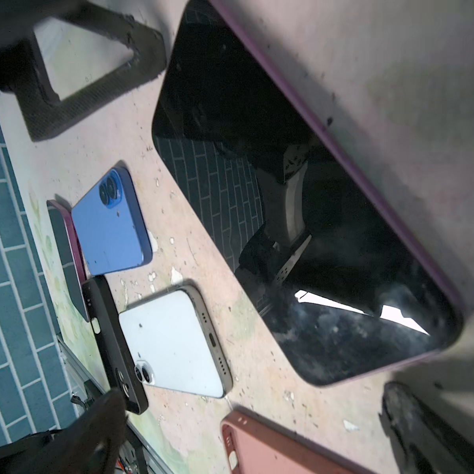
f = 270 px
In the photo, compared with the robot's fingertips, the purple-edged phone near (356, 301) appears higher.
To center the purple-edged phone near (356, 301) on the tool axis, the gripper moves 4 centimetres to the right and 3 centimetres up.
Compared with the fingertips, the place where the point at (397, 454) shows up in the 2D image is lower.
